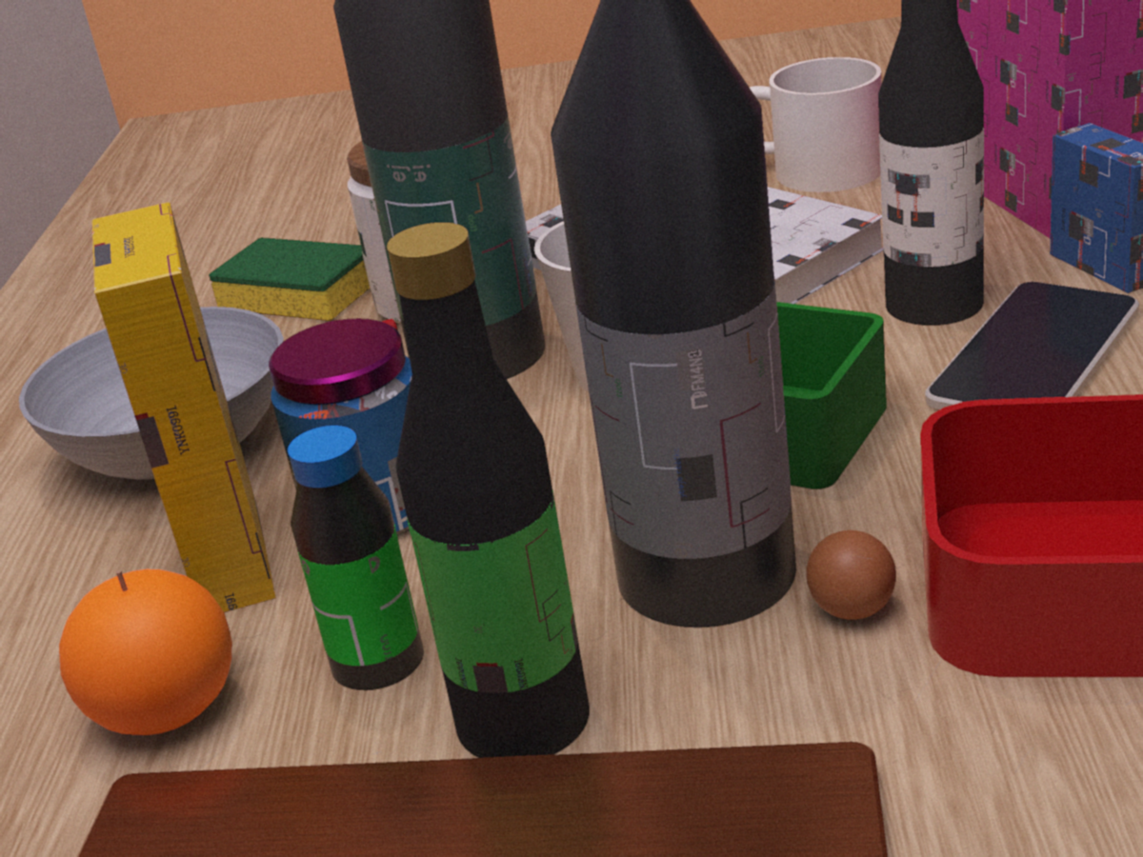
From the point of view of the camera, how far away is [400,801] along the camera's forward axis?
62.6 centimetres

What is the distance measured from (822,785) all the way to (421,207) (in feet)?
1.42

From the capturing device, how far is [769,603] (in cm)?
71.9

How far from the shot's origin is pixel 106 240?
73.3 centimetres

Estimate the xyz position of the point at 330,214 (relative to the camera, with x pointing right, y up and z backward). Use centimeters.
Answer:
(-19.3, 17.2, -123.0)

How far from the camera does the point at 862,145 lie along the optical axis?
1120 mm

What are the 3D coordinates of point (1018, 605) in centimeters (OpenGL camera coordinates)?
(18.6, -7.3, -63.7)

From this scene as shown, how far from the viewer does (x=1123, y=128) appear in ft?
3.20

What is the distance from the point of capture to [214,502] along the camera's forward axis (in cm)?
74.6

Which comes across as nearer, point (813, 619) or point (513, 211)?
point (813, 619)

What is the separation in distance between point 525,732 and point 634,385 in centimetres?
15.4

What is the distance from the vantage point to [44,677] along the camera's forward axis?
0.75 m

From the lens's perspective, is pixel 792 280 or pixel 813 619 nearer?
pixel 813 619

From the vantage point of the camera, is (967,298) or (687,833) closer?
(687,833)

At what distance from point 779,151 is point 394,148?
1.235ft

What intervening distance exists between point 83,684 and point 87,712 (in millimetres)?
18

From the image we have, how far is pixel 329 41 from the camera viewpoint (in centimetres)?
148.8
